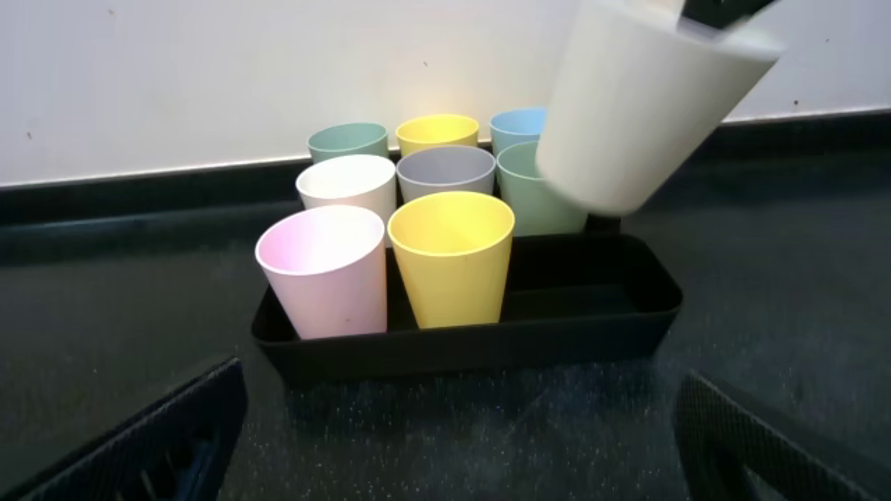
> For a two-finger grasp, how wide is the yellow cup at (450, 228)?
Approx. 6.2 cm.
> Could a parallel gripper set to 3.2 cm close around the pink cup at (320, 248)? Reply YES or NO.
NO.
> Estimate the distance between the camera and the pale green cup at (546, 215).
Approx. 32.1 cm.
